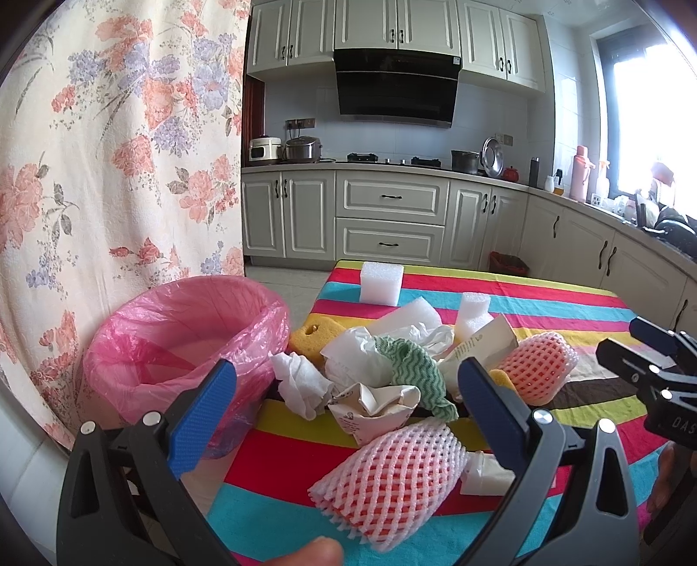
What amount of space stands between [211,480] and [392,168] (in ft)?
5.620

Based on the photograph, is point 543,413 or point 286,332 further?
point 286,332

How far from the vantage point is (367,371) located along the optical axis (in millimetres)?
250

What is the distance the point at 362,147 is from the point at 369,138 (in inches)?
3.81

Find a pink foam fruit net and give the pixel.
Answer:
(392, 473)

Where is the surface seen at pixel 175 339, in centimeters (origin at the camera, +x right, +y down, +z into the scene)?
(-28.0, 8.6, 36.9)

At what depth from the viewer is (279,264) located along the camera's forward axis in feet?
6.698

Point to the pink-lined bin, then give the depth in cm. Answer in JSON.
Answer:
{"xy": [183, 331], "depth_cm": 37.7}

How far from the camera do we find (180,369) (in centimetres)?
37.8

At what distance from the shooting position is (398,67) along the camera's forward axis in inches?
56.23

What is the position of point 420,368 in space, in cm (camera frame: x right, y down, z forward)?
(6.5, 7.2, 22.2)

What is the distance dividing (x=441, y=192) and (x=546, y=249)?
2.513 feet

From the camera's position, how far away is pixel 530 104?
146.7 centimetres

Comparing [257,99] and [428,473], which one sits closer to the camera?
[428,473]

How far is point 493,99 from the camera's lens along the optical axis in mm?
1587

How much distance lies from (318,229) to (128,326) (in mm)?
1627

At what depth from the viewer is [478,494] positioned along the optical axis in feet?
0.513

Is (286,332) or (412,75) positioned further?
(412,75)

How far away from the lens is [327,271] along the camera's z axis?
199.7cm
